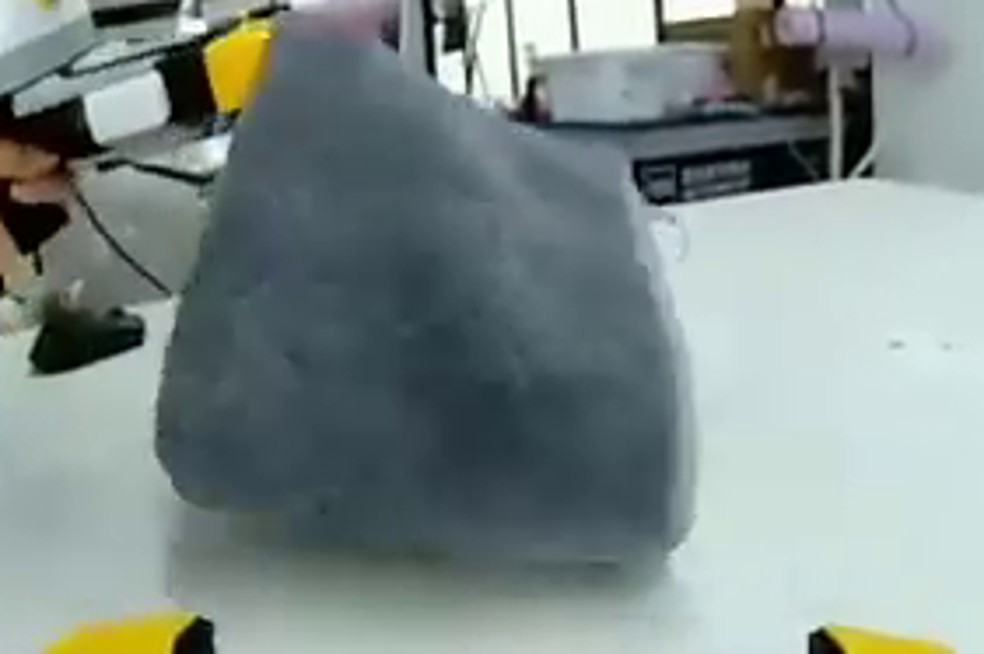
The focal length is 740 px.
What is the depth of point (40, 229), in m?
0.29
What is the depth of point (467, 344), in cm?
22.1
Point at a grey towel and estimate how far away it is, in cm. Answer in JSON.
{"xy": [425, 358], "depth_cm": 22.4}
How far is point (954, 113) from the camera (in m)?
2.25
